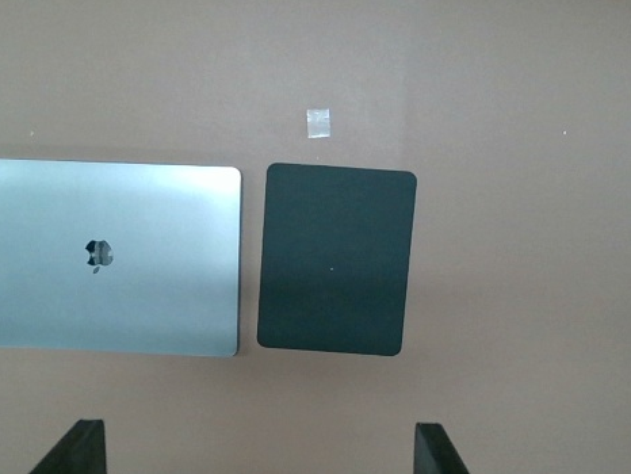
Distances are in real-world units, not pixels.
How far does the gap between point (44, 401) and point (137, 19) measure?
0.440m

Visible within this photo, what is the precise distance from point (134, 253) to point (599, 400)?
0.543 metres

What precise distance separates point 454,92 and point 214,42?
10.19 inches

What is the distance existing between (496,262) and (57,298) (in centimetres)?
48.4

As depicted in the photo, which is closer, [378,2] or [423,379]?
[378,2]

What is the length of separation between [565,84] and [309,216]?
304mm

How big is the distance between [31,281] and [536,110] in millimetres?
577

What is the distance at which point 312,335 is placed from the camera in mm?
585

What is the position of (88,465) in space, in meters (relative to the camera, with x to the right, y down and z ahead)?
(-0.061, 0.061, 0.138)

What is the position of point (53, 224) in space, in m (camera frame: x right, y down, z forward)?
(-0.284, -0.014, 0.555)

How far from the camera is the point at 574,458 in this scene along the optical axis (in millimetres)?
609

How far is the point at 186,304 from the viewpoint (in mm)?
569

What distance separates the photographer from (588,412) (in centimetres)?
60.3

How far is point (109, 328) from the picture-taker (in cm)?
57.1

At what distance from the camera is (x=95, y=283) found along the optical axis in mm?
564

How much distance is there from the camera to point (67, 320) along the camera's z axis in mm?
569

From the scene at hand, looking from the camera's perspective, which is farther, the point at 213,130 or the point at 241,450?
the point at 241,450

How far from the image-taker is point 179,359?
58.6cm

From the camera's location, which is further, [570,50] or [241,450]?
[241,450]

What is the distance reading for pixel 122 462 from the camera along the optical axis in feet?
1.965

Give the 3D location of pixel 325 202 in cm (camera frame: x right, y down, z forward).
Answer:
(1.0, -3.7, 56.9)
